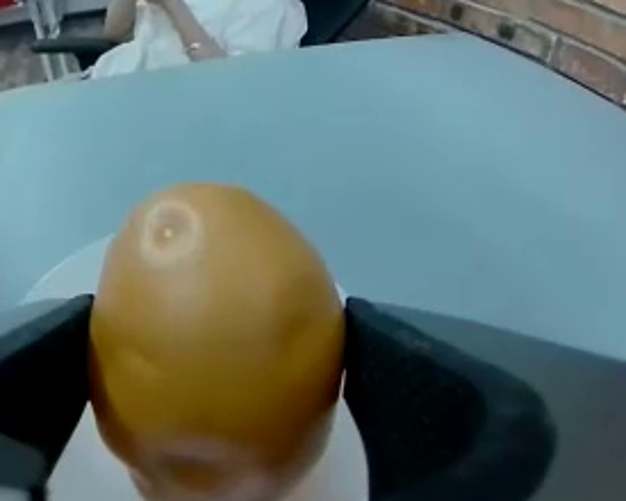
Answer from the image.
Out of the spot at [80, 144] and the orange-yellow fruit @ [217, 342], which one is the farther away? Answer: That would be the spot at [80, 144].
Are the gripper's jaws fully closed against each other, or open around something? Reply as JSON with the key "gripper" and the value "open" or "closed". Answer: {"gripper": "open"}
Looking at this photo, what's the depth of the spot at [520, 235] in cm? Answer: Somewhere near 23.4 centimeters.
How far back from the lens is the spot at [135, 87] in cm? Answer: It's about 27.8 centimeters away.
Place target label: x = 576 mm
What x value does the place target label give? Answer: 576 mm
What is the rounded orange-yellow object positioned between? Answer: The two black gripper jaws
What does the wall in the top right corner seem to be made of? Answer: Red brick
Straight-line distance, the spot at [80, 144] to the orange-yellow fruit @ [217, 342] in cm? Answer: I'd say 23.0 centimeters.
